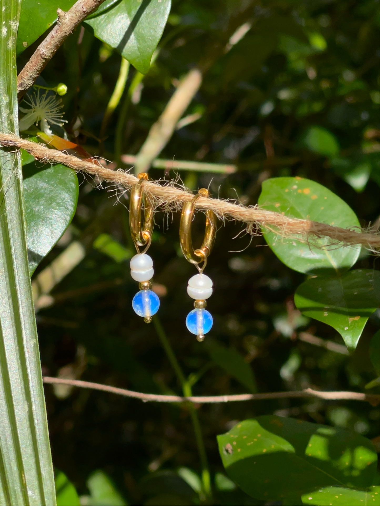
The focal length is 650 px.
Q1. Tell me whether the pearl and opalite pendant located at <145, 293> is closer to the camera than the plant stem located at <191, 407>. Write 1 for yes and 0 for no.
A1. 1

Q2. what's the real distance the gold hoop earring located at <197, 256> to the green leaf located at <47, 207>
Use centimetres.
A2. 3.6 cm

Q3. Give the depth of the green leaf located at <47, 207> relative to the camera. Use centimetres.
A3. 14.8 cm

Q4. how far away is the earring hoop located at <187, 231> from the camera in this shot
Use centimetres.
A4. 14.1 cm

